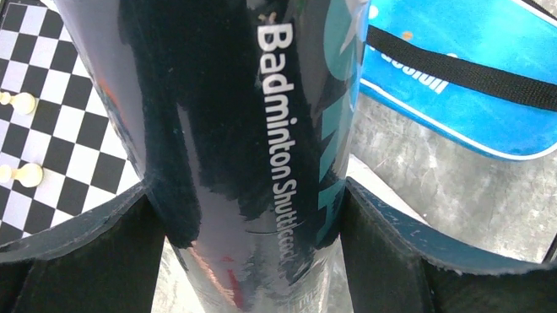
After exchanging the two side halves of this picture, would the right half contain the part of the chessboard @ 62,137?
Yes
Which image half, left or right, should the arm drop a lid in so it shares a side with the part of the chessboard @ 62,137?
Left
